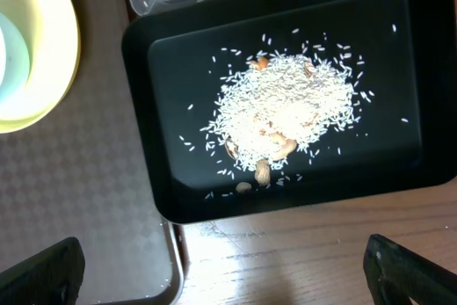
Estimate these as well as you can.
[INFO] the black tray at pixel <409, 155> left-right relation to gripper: right
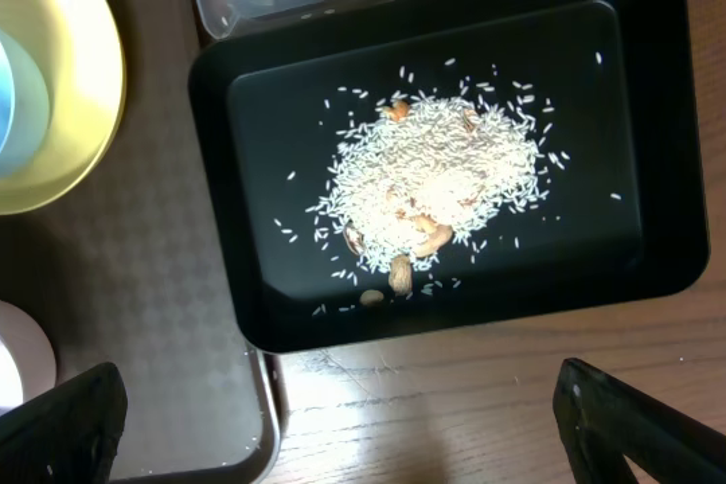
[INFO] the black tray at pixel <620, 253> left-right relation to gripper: right
